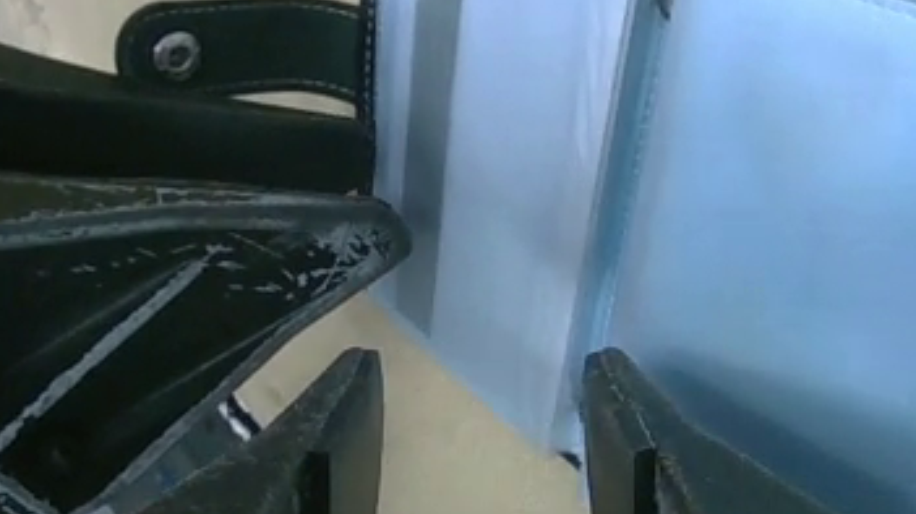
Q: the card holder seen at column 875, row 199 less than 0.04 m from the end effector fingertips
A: no
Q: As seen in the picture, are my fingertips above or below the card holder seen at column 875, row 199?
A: below
